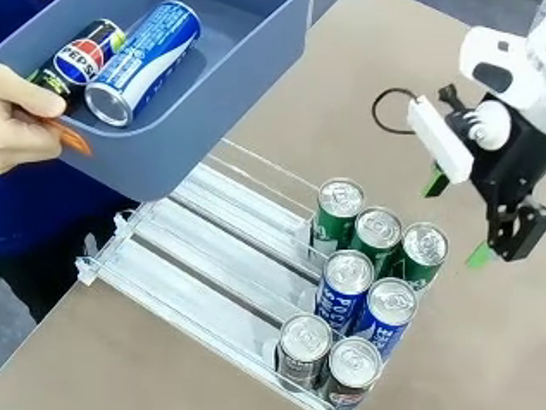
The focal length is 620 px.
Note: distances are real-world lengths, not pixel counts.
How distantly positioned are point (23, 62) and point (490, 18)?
7.761 ft

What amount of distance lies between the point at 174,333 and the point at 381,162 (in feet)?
1.234

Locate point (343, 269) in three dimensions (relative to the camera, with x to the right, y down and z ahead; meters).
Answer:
(0.072, 0.064, 0.621)

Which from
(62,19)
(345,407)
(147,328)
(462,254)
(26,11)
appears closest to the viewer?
(62,19)

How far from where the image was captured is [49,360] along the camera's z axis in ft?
2.282

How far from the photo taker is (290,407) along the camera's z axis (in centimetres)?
68.2

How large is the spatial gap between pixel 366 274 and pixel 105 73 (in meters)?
0.318

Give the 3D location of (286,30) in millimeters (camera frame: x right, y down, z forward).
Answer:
(15, -163, 564)

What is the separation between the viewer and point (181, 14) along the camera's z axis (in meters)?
0.567

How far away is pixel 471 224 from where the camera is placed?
82.6cm

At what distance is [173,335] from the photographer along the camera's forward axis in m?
0.721

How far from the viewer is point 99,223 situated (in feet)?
2.944

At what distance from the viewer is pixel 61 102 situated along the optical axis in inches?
18.69

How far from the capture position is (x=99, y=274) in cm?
75.4

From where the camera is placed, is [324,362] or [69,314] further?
[69,314]

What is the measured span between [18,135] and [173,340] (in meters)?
0.341

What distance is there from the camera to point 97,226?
89.7 cm

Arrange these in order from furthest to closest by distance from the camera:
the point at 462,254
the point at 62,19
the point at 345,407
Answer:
the point at 462,254 > the point at 345,407 > the point at 62,19

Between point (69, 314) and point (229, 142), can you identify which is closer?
point (69, 314)

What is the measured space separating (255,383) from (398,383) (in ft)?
0.556

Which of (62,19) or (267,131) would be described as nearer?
(62,19)

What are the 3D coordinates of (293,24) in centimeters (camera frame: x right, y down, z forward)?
(2.1, -17.1, 57.3)

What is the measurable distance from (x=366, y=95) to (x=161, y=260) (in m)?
0.409
